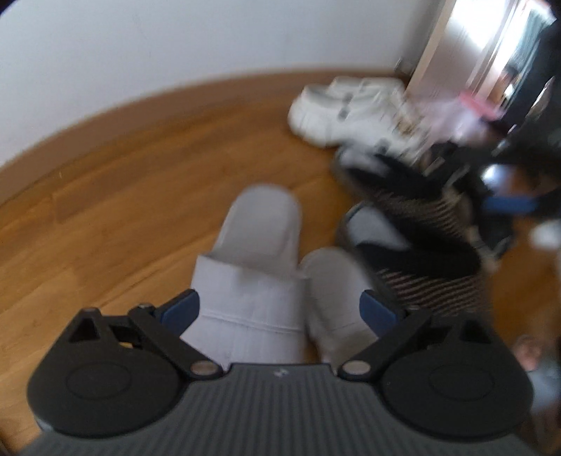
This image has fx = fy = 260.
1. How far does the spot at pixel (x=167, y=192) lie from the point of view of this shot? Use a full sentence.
Relative to the camera, the spot at pixel (x=167, y=192) sits at a depth of 12.0 inches.
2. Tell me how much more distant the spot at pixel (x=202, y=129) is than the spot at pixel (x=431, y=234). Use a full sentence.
Measured from the camera, the spot at pixel (x=202, y=129) sits behind the spot at pixel (x=431, y=234) by 4.3 inches.
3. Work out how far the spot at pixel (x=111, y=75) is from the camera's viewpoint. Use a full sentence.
The z-distance from the camera to the spot at pixel (x=111, y=75) is 11.5 inches.
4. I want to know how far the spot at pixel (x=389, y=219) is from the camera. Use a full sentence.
The distance between the lens and the spot at pixel (x=389, y=219) is 11.9 inches.
